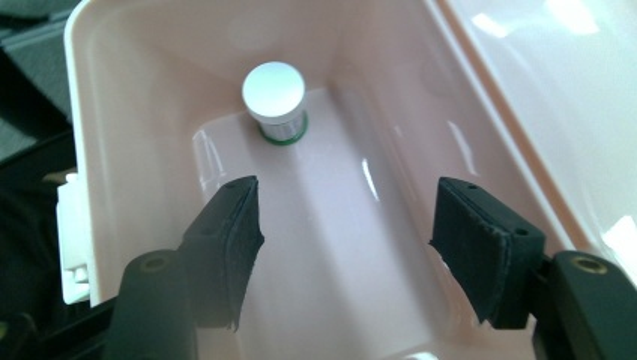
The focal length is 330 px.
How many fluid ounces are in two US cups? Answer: 16 fluid ounces
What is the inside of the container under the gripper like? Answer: It is a smooth, pale pinkish plastic bin with a glossy bottom.
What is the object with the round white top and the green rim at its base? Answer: It is a small cylindrical container, like a jar or bottle.
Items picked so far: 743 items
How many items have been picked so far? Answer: 743 items
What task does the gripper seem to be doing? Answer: Reaching into a bin for an item
The jar @ (275, 102) is how far from the camera in mm? Answer: 208 millimetres
